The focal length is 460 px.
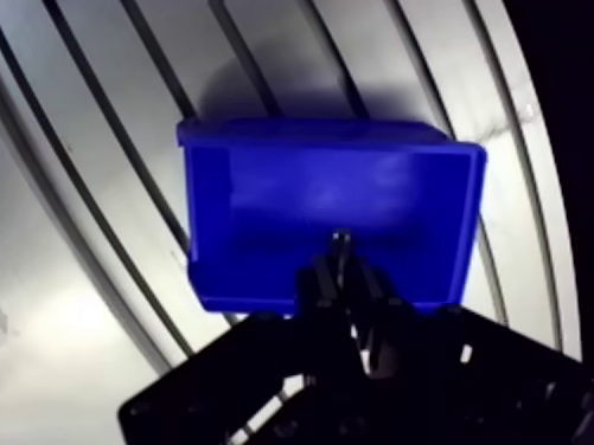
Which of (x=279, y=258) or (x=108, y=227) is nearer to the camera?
(x=279, y=258)

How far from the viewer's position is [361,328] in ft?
0.492

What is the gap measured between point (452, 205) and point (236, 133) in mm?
129

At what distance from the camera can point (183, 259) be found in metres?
0.325

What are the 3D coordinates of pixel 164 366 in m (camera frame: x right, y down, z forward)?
(-0.111, 0.123, 0.362)

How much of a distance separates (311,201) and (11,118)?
231mm

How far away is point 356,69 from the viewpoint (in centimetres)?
27.6

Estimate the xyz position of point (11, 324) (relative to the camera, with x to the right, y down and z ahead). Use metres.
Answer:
(-0.253, 0.092, 0.340)

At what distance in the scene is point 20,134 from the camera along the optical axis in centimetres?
28.9

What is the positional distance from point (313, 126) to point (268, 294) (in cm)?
10.2

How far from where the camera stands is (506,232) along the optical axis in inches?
12.47

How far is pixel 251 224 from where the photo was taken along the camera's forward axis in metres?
0.314

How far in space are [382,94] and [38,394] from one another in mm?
408

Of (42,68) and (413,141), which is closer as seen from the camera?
(413,141)

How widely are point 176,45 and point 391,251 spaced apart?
0.198 m

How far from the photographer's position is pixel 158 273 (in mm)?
330

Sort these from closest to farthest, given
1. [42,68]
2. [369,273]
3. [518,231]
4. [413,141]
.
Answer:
[369,273], [413,141], [42,68], [518,231]

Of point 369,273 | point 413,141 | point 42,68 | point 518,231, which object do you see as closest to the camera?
point 369,273

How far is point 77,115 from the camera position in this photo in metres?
0.285

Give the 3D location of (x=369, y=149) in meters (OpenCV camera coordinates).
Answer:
(0.036, -0.036, 0.222)

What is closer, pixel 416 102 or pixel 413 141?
pixel 413 141

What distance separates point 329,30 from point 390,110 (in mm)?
65

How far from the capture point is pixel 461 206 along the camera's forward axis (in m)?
0.240
